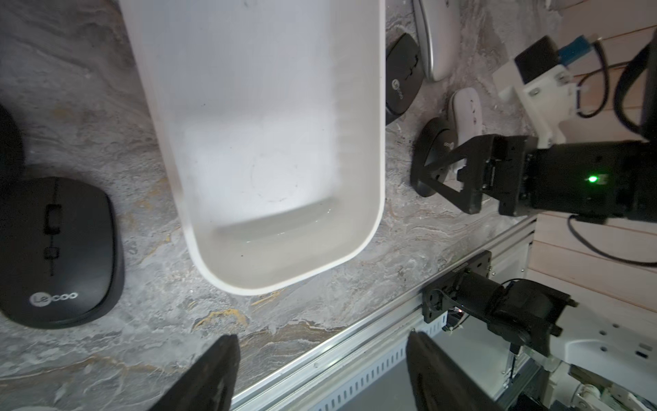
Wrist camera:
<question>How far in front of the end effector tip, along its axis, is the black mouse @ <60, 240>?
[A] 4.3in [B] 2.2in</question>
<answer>B</answer>
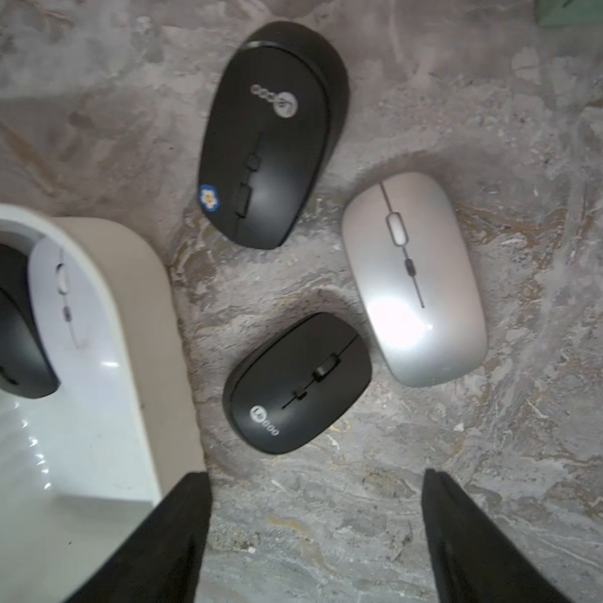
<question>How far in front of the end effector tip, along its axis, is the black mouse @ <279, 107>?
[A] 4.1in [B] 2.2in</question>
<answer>A</answer>
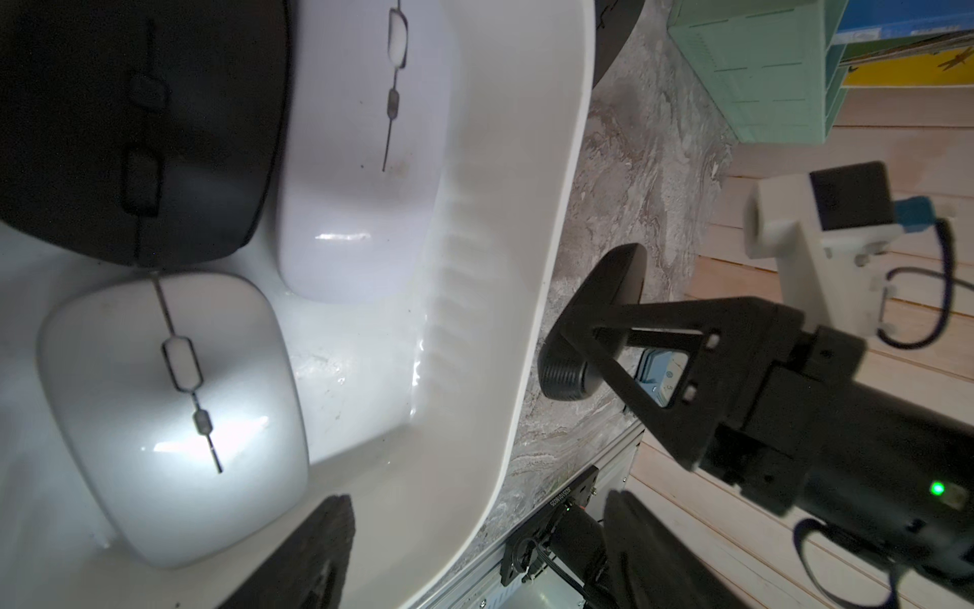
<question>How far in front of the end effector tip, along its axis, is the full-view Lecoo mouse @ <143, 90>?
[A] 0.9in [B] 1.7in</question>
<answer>A</answer>
